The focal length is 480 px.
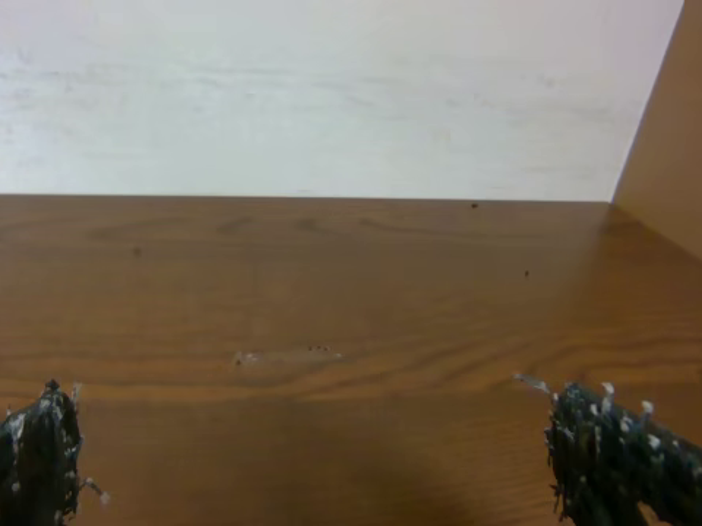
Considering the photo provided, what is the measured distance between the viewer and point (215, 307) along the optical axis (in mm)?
399

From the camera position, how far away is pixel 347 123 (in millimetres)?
580

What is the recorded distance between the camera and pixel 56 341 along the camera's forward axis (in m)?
0.338

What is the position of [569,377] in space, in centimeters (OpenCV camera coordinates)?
(16.7, 8.8, 38.1)

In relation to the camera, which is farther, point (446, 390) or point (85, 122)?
point (85, 122)

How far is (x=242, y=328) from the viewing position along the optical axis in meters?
0.380

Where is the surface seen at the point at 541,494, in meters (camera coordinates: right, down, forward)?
(0.111, 0.136, 0.288)

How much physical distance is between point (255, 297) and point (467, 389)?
0.191 m

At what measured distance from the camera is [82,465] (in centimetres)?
25.8

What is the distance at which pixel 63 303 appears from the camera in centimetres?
37.8

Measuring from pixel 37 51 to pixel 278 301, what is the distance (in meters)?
0.376

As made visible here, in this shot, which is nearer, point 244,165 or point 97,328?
point 97,328

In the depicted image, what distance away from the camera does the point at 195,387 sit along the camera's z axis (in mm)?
320

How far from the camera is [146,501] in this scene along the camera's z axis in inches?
9.71

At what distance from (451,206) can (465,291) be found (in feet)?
0.684

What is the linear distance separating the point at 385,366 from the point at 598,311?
0.233 m

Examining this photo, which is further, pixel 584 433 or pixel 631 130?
pixel 631 130

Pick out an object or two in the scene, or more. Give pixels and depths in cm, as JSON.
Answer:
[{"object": "pale wall", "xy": [280, 88], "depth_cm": 54.3}]
